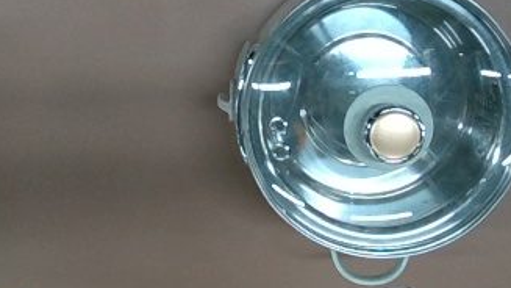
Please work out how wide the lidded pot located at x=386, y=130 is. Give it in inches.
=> Roughly 9 in.
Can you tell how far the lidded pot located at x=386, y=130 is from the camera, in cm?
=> Roughly 46 cm.
